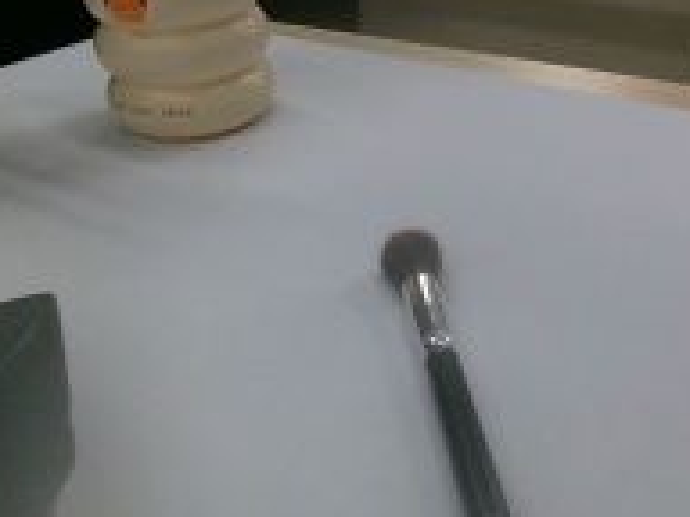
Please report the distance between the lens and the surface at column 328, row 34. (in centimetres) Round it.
approximately 72 centimetres
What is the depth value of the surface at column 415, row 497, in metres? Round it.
approximately 0.22 metres
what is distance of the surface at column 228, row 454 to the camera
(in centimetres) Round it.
approximately 24 centimetres
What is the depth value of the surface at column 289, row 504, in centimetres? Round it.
approximately 22 centimetres
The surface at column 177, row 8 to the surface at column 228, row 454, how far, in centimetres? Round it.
approximately 27 centimetres
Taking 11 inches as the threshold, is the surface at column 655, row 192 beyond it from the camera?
yes
